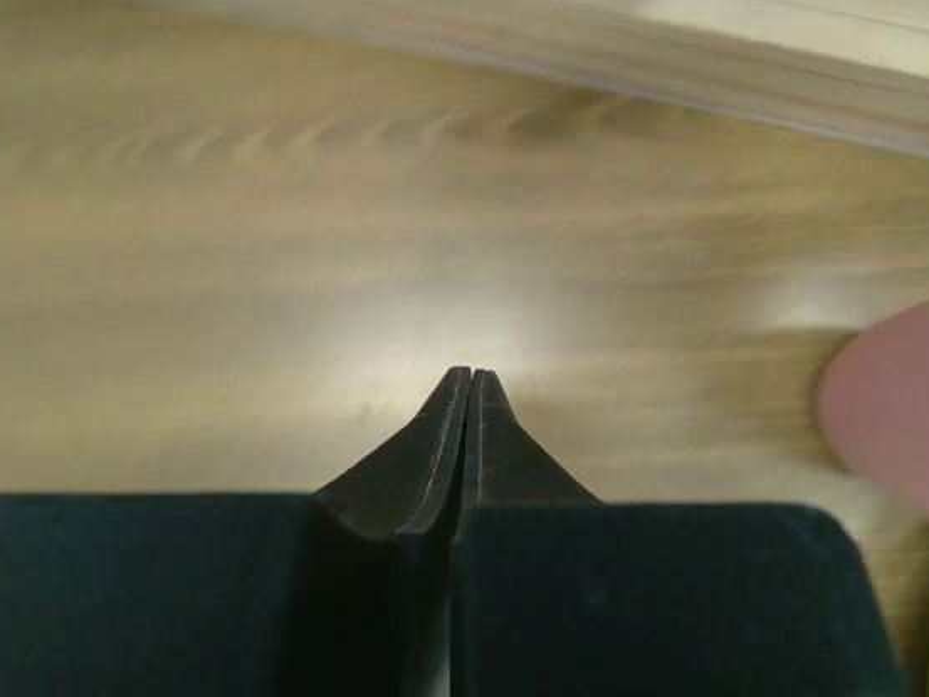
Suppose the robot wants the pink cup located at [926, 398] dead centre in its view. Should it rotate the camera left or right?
Right
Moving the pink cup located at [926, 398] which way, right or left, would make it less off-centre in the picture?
Left
